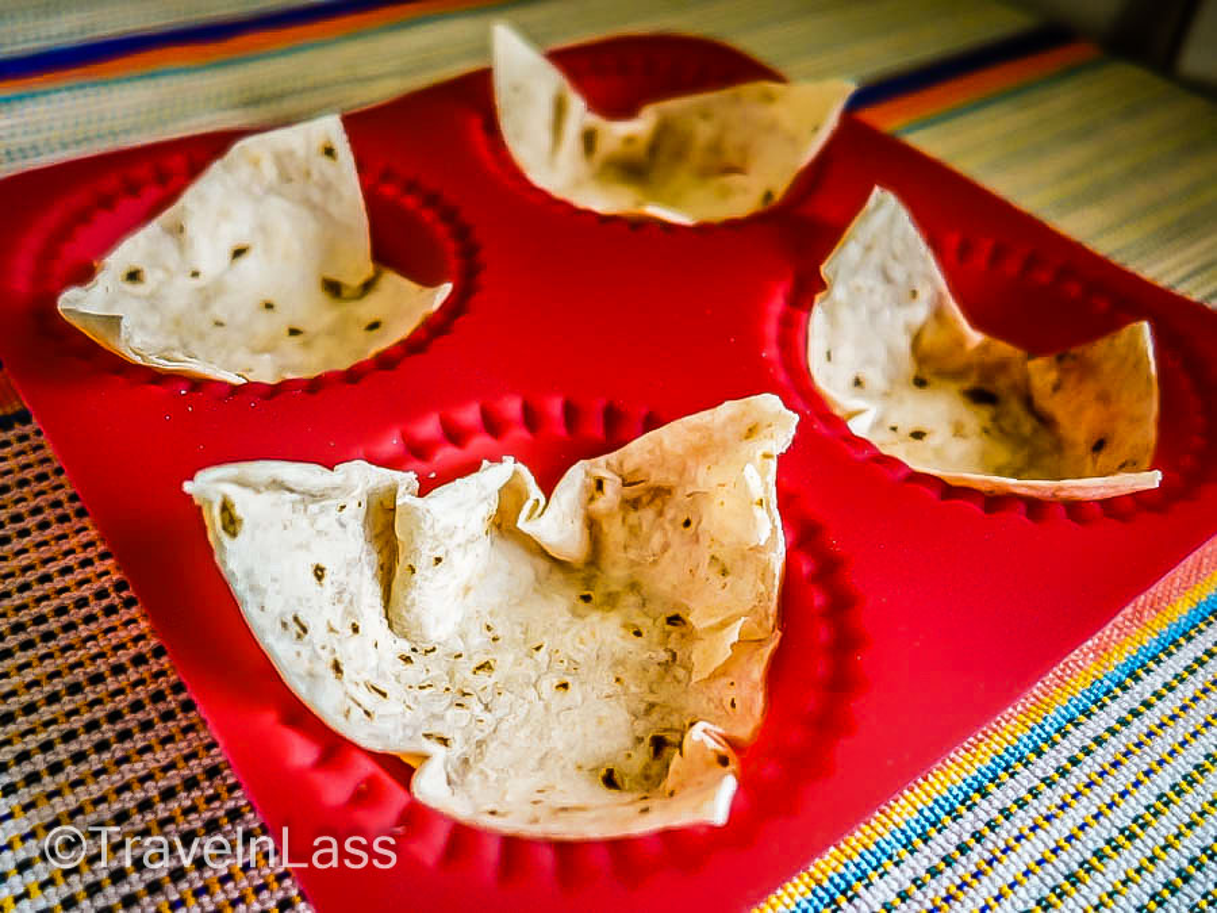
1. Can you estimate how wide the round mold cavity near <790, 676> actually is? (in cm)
approx. 9.8 centimeters
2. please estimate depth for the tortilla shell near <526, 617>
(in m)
approx. 0.304 meters
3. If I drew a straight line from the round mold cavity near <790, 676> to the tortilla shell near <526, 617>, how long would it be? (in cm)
approx. 5.0 centimeters
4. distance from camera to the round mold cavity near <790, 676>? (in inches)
approx. 11.4 inches
